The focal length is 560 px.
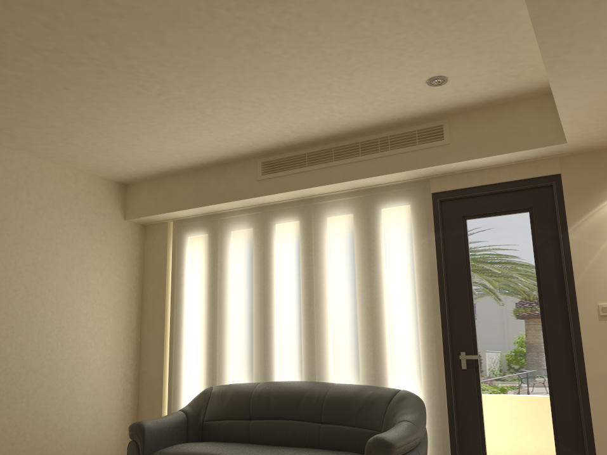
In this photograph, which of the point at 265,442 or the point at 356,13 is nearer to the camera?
the point at 356,13

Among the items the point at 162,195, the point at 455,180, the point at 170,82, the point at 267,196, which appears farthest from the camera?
the point at 162,195

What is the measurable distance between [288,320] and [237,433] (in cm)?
108

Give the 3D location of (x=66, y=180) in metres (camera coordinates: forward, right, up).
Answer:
(5.52, -2.33, 0.46)

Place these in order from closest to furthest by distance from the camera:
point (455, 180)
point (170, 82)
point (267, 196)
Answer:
1. point (170, 82)
2. point (455, 180)
3. point (267, 196)

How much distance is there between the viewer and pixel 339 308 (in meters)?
5.00

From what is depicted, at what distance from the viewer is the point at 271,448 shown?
427 cm

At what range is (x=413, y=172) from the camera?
15.2ft

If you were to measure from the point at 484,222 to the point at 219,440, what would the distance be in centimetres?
290

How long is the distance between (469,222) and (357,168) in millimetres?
1036

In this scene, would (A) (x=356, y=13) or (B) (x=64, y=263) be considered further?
(B) (x=64, y=263)

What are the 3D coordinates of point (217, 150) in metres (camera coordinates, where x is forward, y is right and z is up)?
(5.18, -0.79, 0.71)

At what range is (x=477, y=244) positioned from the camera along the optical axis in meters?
4.57

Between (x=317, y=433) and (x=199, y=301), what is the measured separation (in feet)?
6.56

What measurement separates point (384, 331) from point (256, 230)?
5.42ft

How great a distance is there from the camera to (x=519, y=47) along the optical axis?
349cm

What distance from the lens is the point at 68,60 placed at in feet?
11.6

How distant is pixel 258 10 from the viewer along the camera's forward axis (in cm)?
304

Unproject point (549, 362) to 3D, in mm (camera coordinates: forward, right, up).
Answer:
(4154, 1815, -994)

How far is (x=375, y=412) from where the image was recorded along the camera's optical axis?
4278mm

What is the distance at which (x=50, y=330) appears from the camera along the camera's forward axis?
17.0ft

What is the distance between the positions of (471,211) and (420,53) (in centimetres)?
159

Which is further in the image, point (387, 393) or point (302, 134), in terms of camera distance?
point (302, 134)
